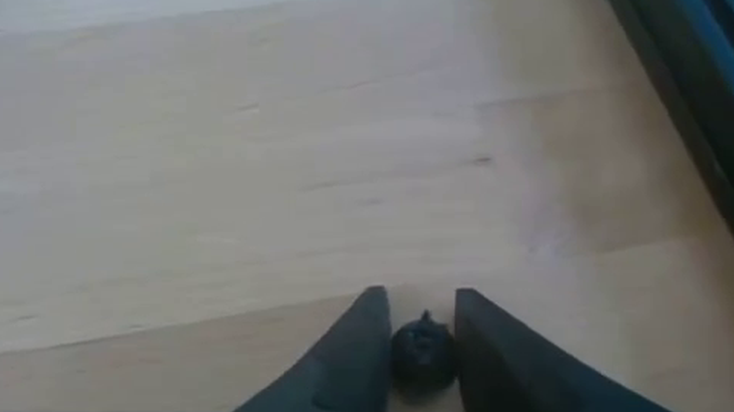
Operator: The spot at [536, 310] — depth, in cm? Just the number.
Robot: 11.5
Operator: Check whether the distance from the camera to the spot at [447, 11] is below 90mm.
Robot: No.
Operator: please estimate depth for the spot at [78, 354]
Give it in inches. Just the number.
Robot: 4.4
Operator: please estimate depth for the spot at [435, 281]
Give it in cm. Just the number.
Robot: 11.8
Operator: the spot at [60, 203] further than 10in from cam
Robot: No.
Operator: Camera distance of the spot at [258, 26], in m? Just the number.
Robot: 0.152
